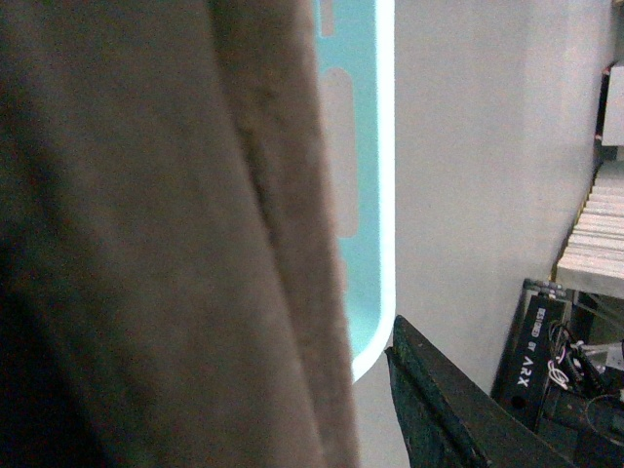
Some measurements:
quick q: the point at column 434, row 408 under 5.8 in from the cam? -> yep
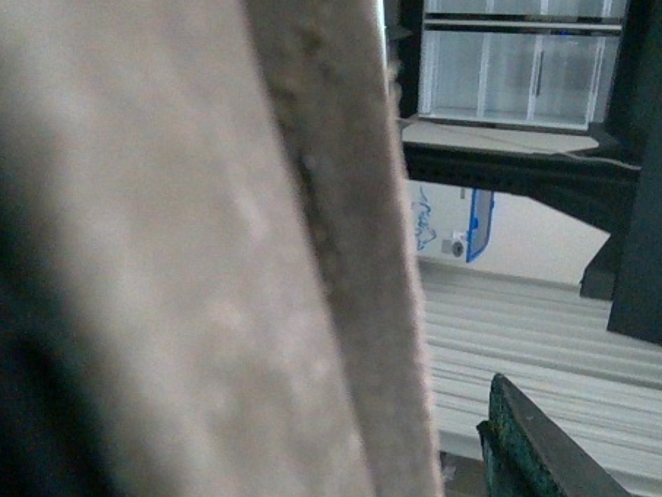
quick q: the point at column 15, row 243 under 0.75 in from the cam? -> nope
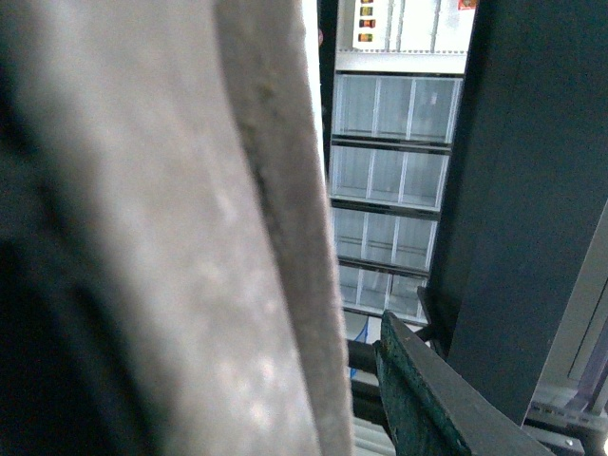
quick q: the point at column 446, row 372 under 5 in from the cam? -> yep
